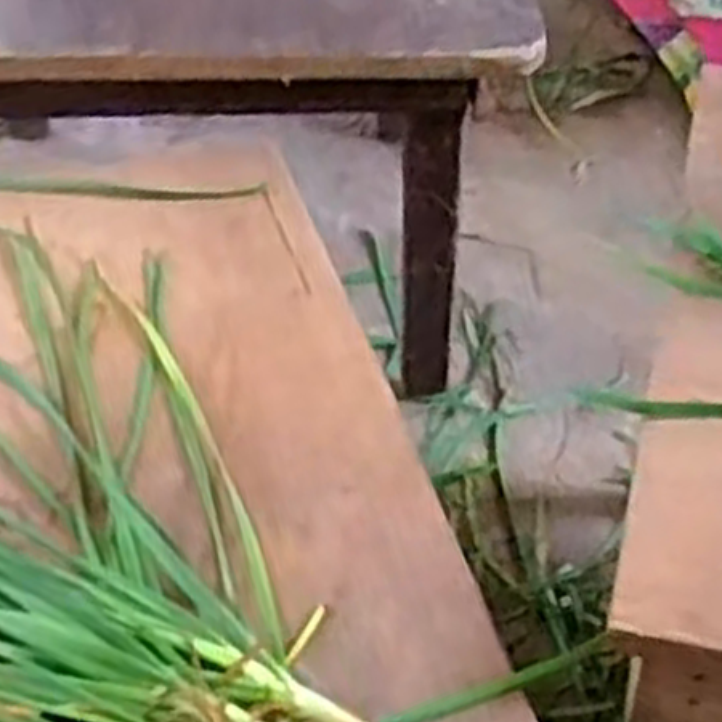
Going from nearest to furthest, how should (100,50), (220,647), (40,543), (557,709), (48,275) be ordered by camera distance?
(220,647), (40,543), (48,275), (100,50), (557,709)

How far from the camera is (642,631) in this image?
1.698ft

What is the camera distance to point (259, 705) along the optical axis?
514 mm

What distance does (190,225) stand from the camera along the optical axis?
2.614 feet

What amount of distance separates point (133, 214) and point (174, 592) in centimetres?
30.7

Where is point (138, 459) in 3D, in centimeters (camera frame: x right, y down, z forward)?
(-11.3, 5.1, 65.3)

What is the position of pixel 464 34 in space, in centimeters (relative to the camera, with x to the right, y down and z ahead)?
(7.2, -22.3, 85.0)

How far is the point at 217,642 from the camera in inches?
21.41

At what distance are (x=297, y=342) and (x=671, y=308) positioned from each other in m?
0.213

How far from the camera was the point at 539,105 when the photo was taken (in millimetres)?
1511

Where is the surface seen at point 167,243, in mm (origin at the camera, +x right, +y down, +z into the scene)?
(-118, -73, 783)

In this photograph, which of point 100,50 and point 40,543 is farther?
point 100,50

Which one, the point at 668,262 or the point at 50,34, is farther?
the point at 50,34

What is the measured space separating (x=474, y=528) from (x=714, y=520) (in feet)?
1.714

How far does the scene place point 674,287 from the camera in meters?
0.669

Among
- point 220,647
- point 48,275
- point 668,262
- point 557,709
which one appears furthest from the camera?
point 557,709

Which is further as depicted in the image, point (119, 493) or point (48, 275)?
point (48, 275)

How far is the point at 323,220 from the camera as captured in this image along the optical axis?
1354 mm

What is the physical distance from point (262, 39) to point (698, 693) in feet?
1.698

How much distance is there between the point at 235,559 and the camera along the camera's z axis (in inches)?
23.41

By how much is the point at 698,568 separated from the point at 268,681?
0.632ft

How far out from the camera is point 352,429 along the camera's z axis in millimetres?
664

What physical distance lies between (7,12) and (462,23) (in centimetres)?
31.5
